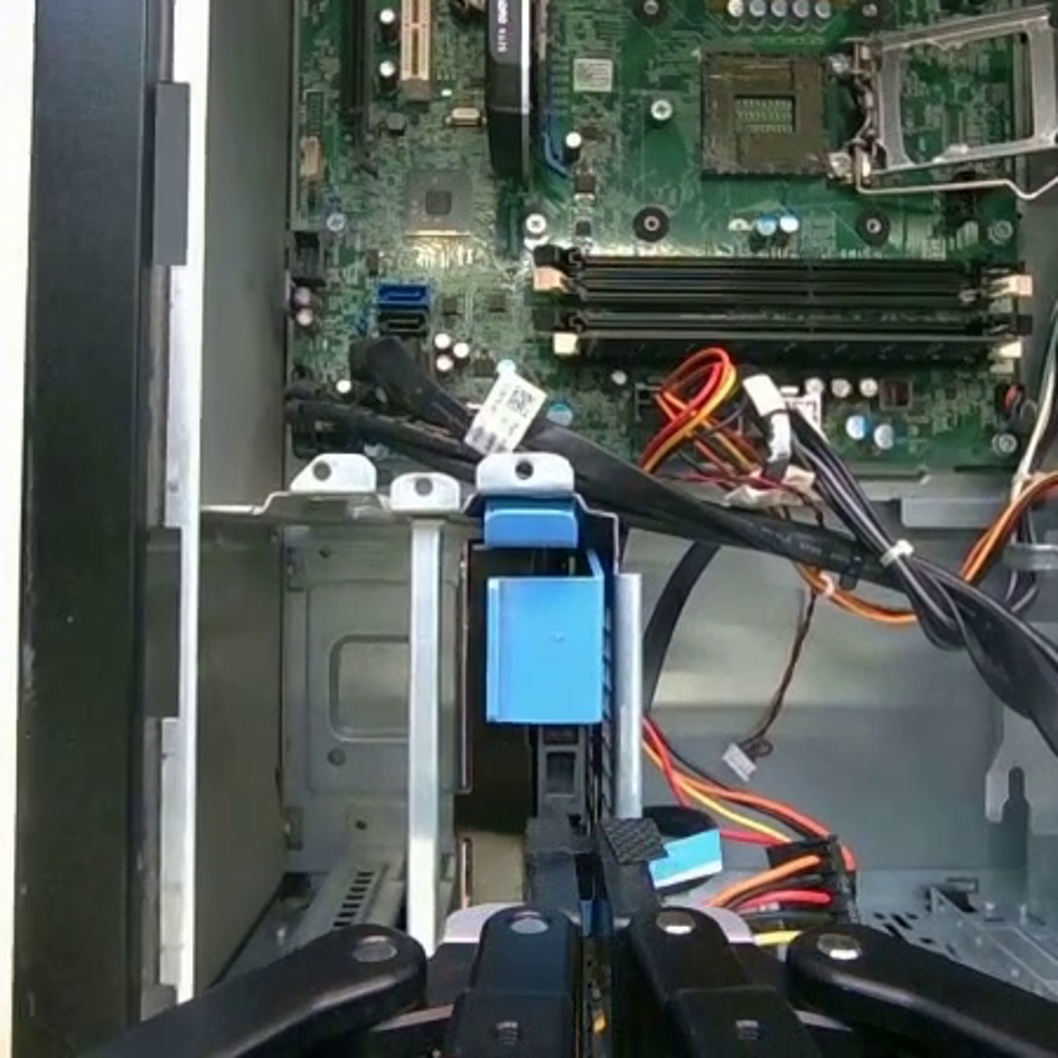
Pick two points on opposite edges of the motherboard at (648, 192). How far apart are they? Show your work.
True size: about 24.2 cm
Endpoints: (295, 181), (1016, 205)
Size in the image = sqrt((1016 - 295)^2 + (205 - 181)^2) = 721 px
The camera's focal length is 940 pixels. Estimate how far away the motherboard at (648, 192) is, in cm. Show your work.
Depth = focal length * true size / size in the image = 940 * 24.2 / 721 = 31.6 cm
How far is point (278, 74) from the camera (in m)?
0.30
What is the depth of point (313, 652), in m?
0.32
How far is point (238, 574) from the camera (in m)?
0.27
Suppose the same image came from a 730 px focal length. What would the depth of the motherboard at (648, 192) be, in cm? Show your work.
Depth = focal length * true size / size in the image = 730 * 24.2 / 721 = 24.5 cm
